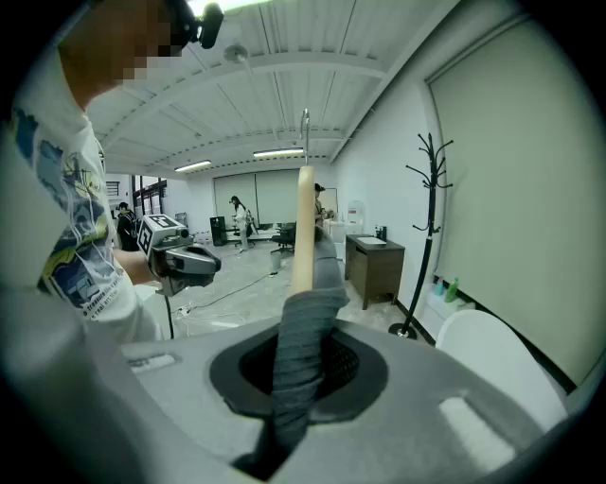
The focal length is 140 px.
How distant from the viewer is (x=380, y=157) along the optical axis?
175.6 centimetres

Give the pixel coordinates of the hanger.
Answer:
(304, 227)

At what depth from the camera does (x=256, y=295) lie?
190.1cm

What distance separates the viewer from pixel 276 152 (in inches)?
117.02

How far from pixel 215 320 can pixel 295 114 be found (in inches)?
132.99

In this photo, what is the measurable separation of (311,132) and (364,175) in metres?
1.520

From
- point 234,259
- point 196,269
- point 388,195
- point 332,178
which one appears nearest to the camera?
point 196,269

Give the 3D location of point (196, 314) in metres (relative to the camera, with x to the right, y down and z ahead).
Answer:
(-1.335, 0.900, 1.409)

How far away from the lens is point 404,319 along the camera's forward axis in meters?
1.276

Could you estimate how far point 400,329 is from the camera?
44.47 inches

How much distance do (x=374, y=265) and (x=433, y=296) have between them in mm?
692

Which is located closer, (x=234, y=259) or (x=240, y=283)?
(x=240, y=283)

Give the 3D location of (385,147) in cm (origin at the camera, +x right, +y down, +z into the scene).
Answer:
(109.6, -126.8, 157.3)

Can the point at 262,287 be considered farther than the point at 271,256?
No

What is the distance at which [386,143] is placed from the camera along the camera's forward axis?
1.525 metres

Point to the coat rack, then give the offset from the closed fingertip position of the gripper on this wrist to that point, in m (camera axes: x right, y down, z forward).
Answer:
(431, 230), offset (0.933, -0.138, 0.737)

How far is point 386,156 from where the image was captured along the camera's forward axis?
1588 millimetres

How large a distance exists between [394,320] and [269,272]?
211.9 cm

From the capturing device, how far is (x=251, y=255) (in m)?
3.547
